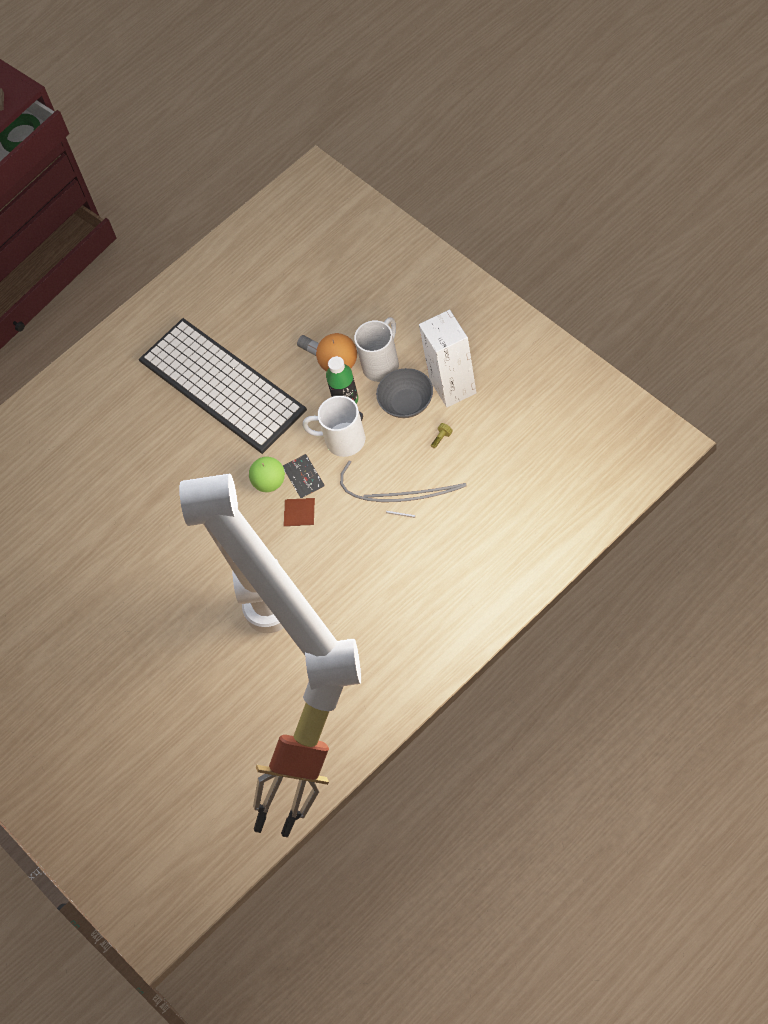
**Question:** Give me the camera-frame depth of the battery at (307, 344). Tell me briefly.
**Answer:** Approximately 3.65 metres.

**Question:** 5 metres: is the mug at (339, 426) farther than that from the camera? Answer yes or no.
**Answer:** no

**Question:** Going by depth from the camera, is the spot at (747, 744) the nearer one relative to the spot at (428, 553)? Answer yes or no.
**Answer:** no

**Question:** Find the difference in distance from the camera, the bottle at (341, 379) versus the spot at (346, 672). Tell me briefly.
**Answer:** Estimated 0.63 metres.

